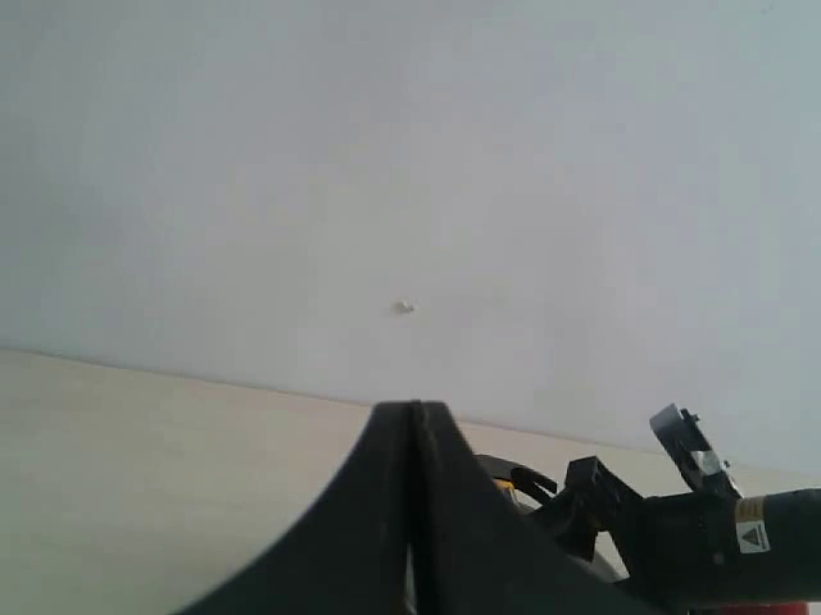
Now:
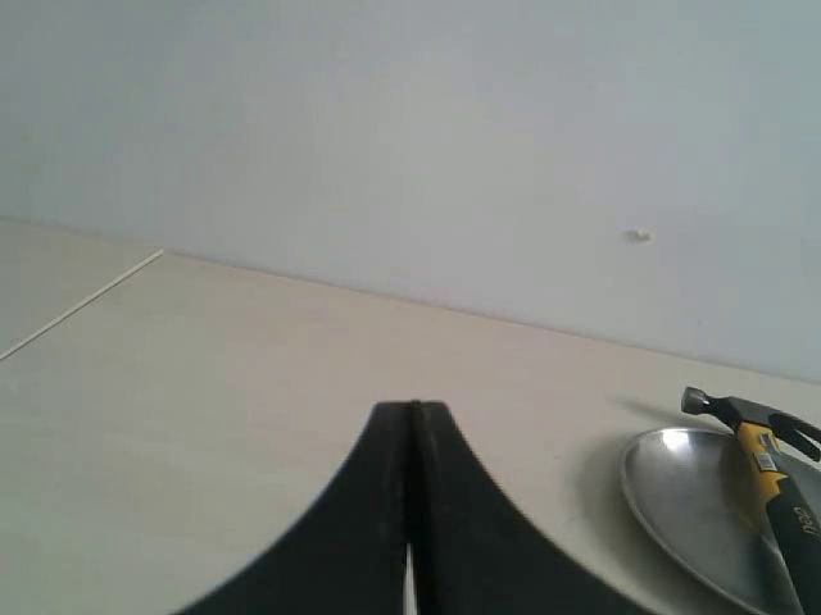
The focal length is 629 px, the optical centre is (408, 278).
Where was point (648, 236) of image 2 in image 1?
[412, 307]
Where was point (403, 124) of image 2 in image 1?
[172, 193]
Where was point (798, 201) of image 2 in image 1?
[530, 279]
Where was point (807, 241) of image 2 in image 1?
[539, 313]
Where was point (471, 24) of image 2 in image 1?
[242, 103]
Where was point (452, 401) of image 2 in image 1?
[215, 482]
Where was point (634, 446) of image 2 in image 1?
hidden
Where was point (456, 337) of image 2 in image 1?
[226, 412]
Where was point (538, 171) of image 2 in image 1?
[311, 245]
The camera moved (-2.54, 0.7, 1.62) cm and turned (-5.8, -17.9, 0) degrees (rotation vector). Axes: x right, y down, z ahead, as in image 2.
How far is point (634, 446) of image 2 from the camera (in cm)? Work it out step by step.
In image 1: hidden, so can't triangulate
Estimated depth ≈ 48.9 cm
